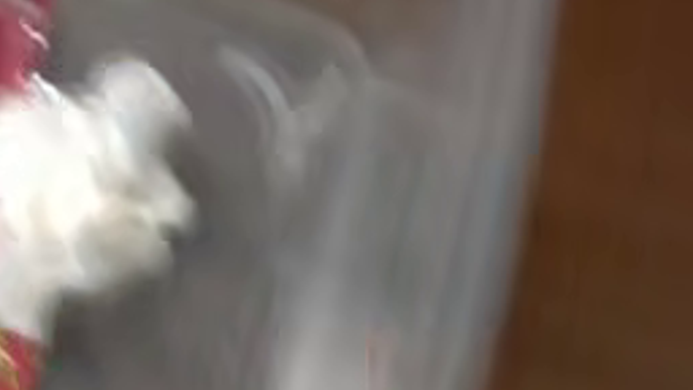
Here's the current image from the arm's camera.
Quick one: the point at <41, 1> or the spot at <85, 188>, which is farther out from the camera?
the point at <41, 1>
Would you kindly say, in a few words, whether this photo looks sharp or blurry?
It looks blurry
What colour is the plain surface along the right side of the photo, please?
Dark brown
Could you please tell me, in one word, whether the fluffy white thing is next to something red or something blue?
Red
